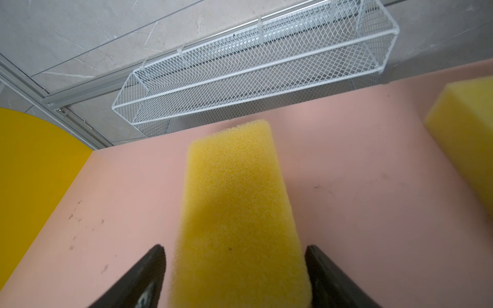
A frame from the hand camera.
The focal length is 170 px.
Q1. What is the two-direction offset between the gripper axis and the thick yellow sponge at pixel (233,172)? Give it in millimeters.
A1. left by 3 / up by 29

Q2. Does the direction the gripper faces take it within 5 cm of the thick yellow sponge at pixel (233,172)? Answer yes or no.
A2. yes

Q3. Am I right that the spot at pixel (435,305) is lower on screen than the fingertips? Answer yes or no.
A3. yes

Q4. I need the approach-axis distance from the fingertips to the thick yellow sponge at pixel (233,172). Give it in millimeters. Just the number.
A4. 31

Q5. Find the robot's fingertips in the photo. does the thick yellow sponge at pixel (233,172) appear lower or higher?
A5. higher

